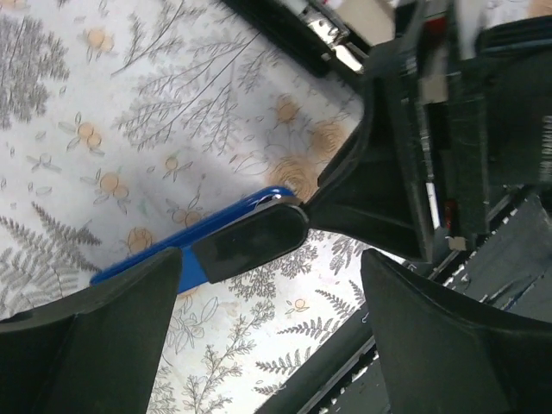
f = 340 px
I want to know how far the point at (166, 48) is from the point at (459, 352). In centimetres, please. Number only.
23.8

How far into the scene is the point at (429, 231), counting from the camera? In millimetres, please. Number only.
154

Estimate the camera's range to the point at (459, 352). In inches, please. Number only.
2.7

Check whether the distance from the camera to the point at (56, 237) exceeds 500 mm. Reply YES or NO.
NO

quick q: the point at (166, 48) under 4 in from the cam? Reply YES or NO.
NO

